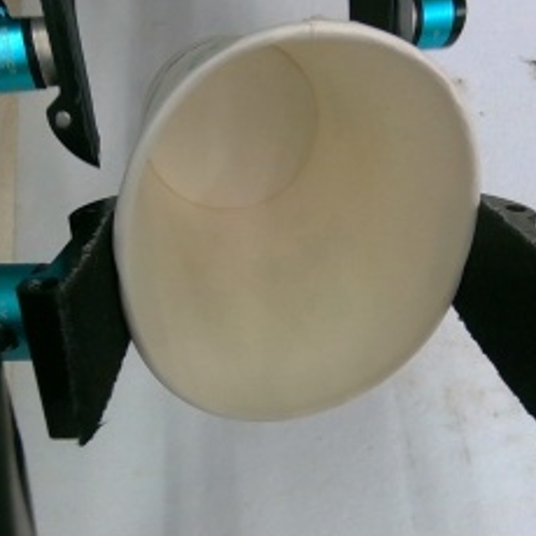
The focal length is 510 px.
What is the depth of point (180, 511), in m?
0.17
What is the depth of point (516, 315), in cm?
8.7
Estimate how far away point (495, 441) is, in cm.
19.8
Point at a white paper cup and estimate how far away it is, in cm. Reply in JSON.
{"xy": [294, 215], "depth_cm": 13.8}
